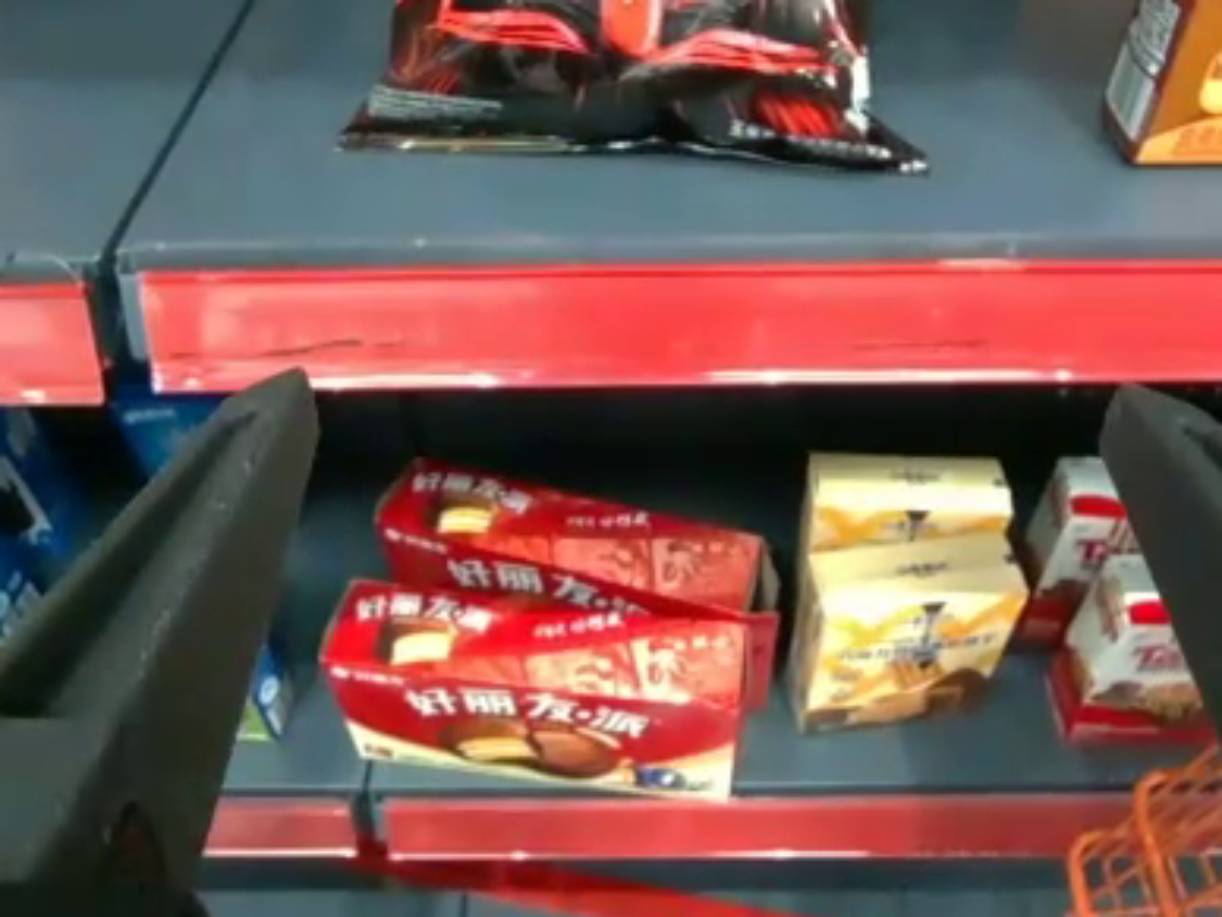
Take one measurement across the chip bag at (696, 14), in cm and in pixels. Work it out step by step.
Physical size ≈ 16.9 cm
Endpoints: (394, 1), (866, 22)
Size in the image = √((866 − 394)² + (22 − 1)²) = 472 px
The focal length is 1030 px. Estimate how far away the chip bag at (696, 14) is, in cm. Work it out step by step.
Depth = focal length × physical size / size in the image = 1030 × 16.9 / 472 = 36.9 cm
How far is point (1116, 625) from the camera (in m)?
0.679
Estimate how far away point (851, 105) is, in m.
0.367
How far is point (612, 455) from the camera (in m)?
0.795
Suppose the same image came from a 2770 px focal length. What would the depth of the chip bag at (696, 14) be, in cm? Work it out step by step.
Depth = focal length × physical size / size in the image = 2770 × 16.9 / 472 = 99.2 cm
